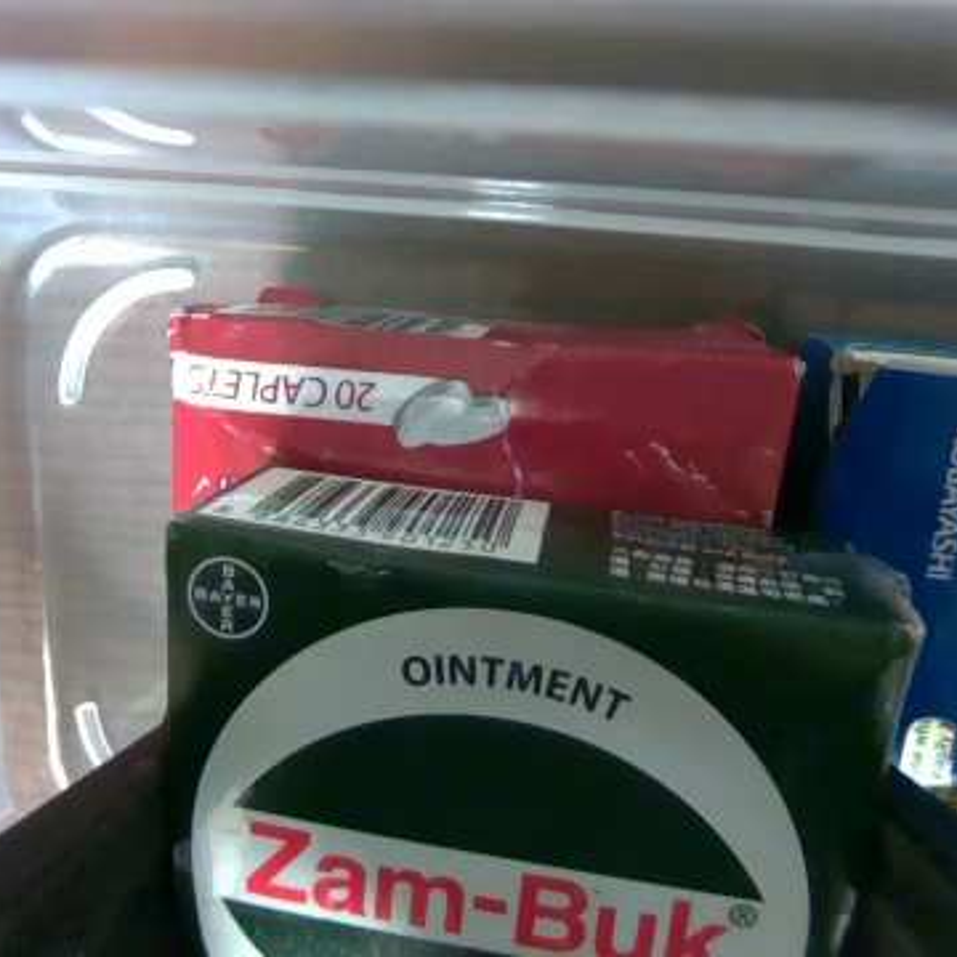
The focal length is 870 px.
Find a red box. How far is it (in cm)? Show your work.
Position in the image: (631, 421)
Edge pixels: (177, 398), (793, 415)
Size in the image = sqrt((793 - 177)^2 + (415 - 398)^2) = 616 px
True size ≈ 6.7 cm
Distance from the camera = focal length * true size / size in the image = 870 * 6.7 / 616 = 9.5 cm
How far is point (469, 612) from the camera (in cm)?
7.2
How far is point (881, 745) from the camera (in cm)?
7.1
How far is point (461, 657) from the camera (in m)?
0.073
